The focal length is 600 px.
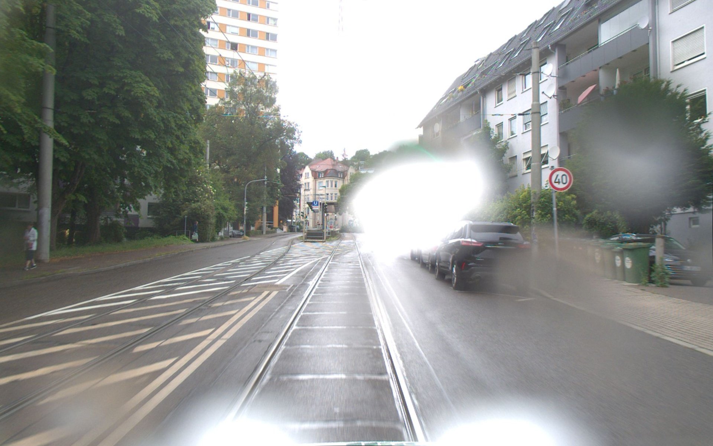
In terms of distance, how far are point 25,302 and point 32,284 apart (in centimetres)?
504

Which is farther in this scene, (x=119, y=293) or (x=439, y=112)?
(x=439, y=112)

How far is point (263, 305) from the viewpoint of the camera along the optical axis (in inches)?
456

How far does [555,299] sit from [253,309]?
6.89 meters

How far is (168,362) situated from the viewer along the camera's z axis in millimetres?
6792

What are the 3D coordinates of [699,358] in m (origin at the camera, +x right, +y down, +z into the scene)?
(4.23, 1.67, 7.53)

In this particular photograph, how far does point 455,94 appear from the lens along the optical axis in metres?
55.5

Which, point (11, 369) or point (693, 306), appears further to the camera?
point (693, 306)

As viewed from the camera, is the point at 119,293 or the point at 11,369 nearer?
the point at 11,369

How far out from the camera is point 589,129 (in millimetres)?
24415

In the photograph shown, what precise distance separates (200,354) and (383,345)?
230cm

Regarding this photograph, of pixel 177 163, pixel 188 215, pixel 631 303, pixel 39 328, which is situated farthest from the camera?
pixel 188 215

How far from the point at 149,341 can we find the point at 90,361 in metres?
1.33

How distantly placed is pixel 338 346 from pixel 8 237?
40407 millimetres

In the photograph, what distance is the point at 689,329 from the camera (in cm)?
942

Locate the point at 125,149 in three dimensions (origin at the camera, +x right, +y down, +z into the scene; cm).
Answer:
(-1607, -449, 4062)

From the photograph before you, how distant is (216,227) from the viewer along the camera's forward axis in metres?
54.3

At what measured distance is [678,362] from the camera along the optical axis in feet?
23.8

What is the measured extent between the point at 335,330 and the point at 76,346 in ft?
11.5

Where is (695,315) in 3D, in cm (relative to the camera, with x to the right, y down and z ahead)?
(591, 163, 1064)

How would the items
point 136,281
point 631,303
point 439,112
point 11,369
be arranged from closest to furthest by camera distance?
1. point 11,369
2. point 631,303
3. point 136,281
4. point 439,112

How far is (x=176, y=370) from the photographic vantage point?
6499 mm

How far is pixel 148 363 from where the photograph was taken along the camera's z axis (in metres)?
6.83
